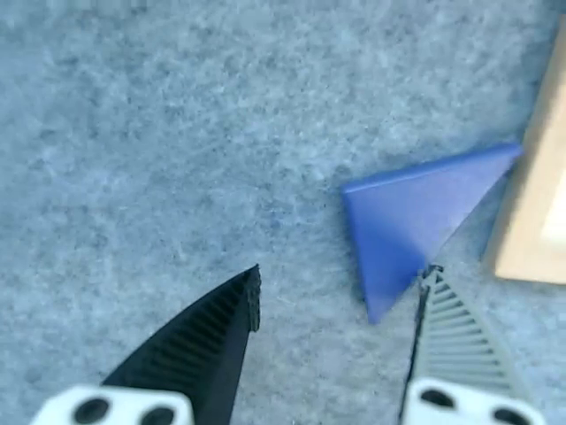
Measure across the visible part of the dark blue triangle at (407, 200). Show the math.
Actual size ≈ 2.8 cm
Edge pixels: (377, 174), (448, 236)
Apparent size = √((448 − 377)² + (236 − 174)²) = 94 px
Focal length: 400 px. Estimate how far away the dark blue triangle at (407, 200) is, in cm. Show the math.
Depth = focal length × actual size ÷ apparent size = 400 × 2.8 ÷ 94 = 11.9 cm
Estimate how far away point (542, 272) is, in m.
0.12
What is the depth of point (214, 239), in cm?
12.5
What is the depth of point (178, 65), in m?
0.11
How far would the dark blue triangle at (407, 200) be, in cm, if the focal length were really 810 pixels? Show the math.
Depth = focal length × actual size ÷ apparent size = 810 × 2.8 ÷ 94 = 24.1 cm
